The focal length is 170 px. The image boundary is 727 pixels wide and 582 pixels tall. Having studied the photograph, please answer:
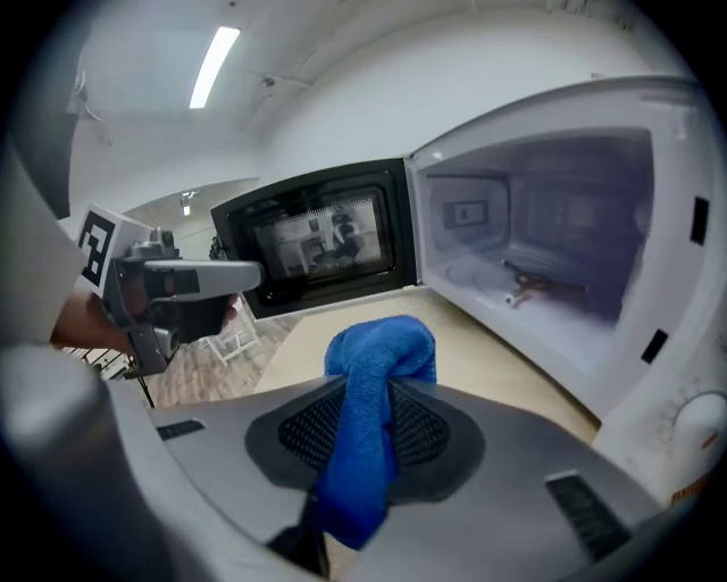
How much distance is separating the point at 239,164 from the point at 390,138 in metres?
3.01

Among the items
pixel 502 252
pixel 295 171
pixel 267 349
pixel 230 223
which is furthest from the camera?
pixel 295 171

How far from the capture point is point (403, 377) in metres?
0.10

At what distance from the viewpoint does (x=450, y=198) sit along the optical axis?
0.957 feet

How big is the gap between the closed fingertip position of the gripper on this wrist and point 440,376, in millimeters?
119

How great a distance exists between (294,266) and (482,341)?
334 millimetres

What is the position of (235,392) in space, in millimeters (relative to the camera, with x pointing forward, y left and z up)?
(1093, 1073, -821)

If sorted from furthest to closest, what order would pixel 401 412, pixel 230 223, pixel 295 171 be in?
pixel 295 171 > pixel 230 223 > pixel 401 412

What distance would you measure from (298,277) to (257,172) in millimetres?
4030

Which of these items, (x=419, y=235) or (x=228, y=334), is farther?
(x=228, y=334)

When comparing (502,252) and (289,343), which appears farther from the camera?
(502,252)

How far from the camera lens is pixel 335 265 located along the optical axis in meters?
0.32

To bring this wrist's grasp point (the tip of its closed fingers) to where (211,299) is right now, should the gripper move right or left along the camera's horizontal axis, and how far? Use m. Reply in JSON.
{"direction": "left", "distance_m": 0.147}

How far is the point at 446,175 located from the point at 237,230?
0.38 metres

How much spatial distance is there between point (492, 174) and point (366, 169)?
26.5cm

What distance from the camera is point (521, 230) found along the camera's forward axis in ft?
1.02

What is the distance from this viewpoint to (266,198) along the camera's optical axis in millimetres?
241

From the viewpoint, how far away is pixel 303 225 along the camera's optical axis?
28.5 centimetres

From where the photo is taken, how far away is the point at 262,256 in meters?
0.29

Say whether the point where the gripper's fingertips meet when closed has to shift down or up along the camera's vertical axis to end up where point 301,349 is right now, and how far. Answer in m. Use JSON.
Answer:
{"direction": "down", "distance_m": 0.038}

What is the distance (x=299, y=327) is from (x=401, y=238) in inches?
10.07

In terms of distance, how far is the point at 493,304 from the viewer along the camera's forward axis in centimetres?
19.2

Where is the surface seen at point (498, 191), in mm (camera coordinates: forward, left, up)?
(298, -299, 230)

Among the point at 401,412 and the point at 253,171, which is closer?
the point at 401,412

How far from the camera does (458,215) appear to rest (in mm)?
318

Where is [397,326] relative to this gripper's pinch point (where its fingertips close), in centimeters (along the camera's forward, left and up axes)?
(0.5, -2.7, 3.1)

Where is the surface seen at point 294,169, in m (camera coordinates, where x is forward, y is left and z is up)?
(2.437, 1.215, 2.100)
